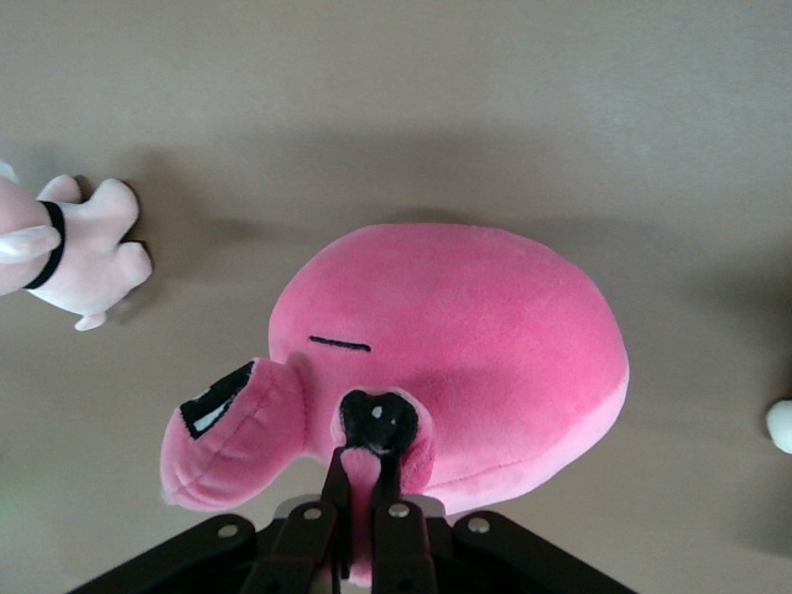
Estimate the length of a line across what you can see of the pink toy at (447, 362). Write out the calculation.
True span ~ 19.1 cm
Edge pixels: (173, 416), (618, 329)
Apparent span = sqrt((618 - 173)**2 + (416 - 329)**2) = 453 px
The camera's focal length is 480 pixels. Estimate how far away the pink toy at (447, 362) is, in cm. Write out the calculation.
Depth = focal length * true span / apparent span = 480 * 19.1 / 453 = 20.2 cm
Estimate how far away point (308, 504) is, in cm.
12.0
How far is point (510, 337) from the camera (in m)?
0.202
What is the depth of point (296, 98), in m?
0.359
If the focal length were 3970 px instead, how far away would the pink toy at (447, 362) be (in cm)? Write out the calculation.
Depth = focal length * true span / apparent span = 3970 * 19.1 / 453 = 167.4 cm
